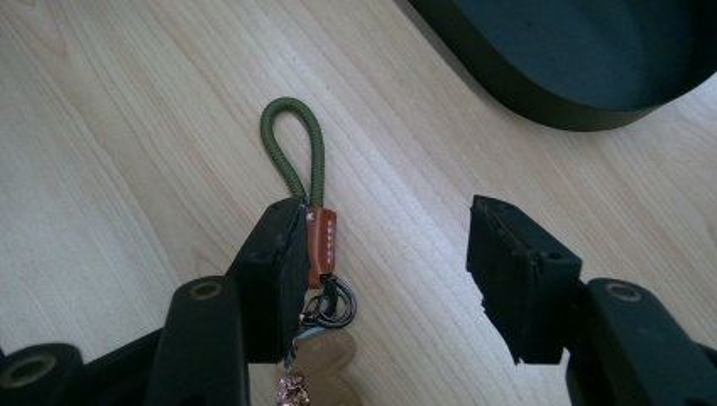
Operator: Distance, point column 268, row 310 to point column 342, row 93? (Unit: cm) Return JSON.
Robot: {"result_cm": 16.2}
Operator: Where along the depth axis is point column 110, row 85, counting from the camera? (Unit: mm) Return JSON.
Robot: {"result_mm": 207}
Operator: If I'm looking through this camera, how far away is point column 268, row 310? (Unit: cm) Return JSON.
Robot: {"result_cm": 7.2}
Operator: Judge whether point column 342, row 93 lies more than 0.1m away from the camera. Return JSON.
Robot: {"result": true}
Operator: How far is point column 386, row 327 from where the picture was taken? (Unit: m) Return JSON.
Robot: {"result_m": 0.186}
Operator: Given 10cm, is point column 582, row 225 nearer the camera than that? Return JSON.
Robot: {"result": false}
